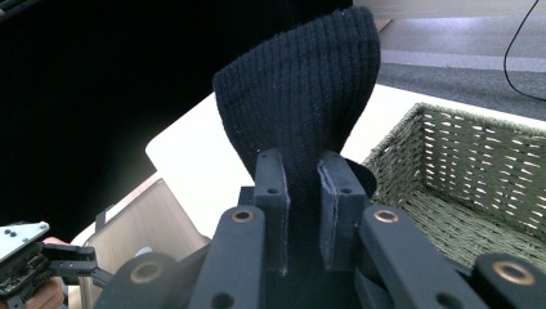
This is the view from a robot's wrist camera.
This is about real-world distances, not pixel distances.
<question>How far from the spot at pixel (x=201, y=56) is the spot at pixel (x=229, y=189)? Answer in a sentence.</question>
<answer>They're about 105.0 cm apart.</answer>
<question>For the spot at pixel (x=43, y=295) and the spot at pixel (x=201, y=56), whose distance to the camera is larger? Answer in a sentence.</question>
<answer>The spot at pixel (x=201, y=56) is the farther one.</answer>
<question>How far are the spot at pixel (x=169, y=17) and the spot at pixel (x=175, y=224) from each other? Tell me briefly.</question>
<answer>102.8 cm</answer>
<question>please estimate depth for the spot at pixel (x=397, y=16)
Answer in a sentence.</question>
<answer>It's about 148.0 cm away.</answer>
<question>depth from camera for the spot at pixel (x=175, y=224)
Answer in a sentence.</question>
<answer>The depth is 44.3 cm.</answer>
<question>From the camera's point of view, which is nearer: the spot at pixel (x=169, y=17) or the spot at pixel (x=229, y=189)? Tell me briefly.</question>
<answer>the spot at pixel (x=229, y=189)</answer>
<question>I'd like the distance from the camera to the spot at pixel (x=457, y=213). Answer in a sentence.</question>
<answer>The depth is 28.4 cm.</answer>
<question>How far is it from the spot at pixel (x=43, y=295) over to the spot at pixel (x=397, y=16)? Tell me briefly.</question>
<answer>Just about 173.6 cm.</answer>
